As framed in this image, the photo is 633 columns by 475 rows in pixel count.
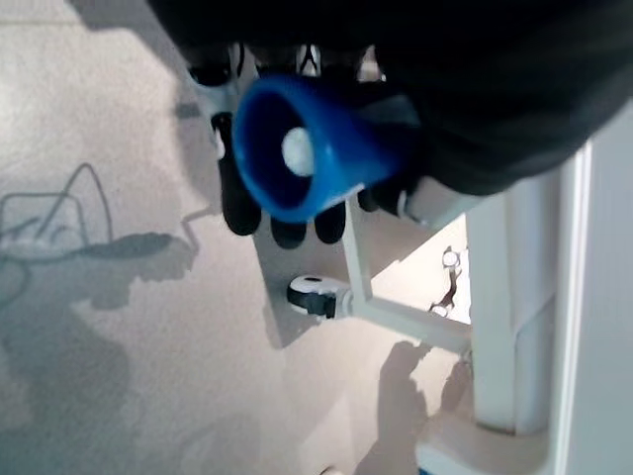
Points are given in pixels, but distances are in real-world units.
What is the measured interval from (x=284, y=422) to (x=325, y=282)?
325 millimetres

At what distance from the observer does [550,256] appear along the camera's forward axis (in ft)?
0.82

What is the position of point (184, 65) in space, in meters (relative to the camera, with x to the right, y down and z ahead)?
(-0.228, -0.308, 0.507)

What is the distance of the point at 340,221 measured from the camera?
0.14m

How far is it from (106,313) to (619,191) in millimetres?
589

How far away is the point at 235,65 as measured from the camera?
0.10 m

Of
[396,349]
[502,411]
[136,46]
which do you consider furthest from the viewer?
[396,349]

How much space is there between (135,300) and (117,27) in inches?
15.77

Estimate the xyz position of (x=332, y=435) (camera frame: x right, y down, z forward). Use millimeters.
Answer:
(21, 458, 782)

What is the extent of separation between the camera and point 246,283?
60.0 centimetres

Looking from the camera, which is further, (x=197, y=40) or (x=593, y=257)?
(x=593, y=257)

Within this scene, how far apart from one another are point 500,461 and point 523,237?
0.727ft

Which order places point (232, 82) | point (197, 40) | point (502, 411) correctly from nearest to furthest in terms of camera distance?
point (197, 40) < point (232, 82) < point (502, 411)

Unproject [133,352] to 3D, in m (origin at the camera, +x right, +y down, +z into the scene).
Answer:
(-0.296, 0.152, 0.479)

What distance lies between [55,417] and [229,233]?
1.183 feet

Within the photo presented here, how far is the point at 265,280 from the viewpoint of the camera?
0.63 meters

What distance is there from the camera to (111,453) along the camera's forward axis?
0.47 meters

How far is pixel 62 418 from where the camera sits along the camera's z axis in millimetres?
428

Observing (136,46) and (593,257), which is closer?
(593,257)

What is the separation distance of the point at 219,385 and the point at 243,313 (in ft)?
0.45

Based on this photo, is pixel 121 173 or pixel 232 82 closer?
pixel 232 82

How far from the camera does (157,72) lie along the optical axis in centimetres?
48.2

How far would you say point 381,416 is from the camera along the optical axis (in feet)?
3.00
